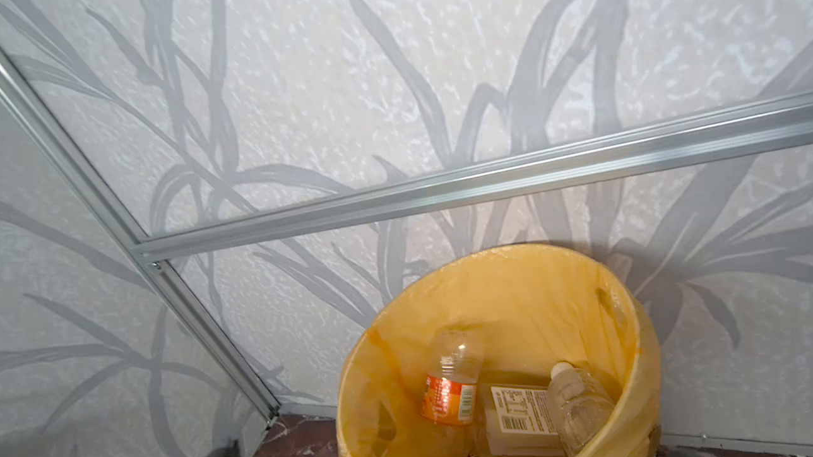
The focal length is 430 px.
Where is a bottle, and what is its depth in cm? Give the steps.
Position in the image: (577, 399)
Endpoints: (551, 417), (605, 392)
Size in the image = sqrt((605 - 551)^2 + (417 - 392)^2) = 60 px
Physical size: about 6.3 cm
Distance = focal length * physical size / size in the image = 430 * 6.3 / 60 = 45.1 cm
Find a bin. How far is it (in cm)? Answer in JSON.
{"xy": [552, 307], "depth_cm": 46.9}
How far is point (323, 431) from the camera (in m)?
0.77
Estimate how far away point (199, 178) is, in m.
0.61
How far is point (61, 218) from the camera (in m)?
0.65
